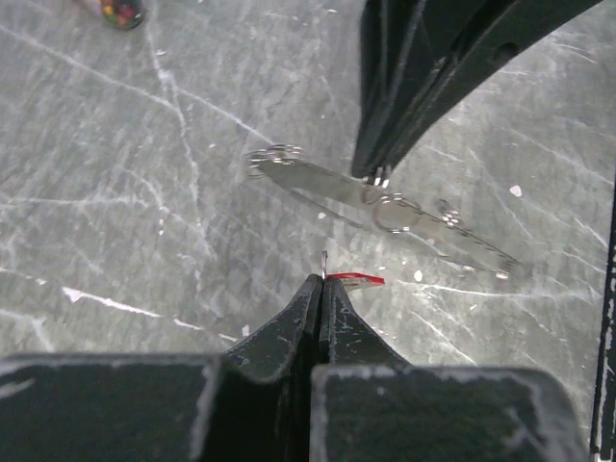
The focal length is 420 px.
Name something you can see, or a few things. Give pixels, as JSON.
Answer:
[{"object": "tag", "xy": [356, 279]}]

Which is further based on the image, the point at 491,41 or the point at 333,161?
the point at 333,161

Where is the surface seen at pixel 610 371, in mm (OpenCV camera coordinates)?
(208, 97, 266)

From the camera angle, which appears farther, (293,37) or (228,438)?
(293,37)

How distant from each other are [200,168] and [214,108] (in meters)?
0.067

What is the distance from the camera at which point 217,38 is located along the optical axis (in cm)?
44.8

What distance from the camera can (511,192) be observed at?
0.324 metres

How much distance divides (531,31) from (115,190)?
378 millimetres

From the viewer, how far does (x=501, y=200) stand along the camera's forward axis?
324 millimetres

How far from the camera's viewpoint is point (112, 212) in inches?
15.77

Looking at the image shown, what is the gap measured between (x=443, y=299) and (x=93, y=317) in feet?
0.955

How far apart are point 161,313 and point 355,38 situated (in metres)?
0.315

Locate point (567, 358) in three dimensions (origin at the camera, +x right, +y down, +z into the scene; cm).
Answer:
(18.3, 9.0, 27.6)

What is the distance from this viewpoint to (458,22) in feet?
0.439

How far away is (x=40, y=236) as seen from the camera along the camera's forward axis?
1.340 feet

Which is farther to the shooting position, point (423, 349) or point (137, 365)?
point (423, 349)

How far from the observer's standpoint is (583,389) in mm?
267

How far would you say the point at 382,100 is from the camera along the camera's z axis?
173 mm
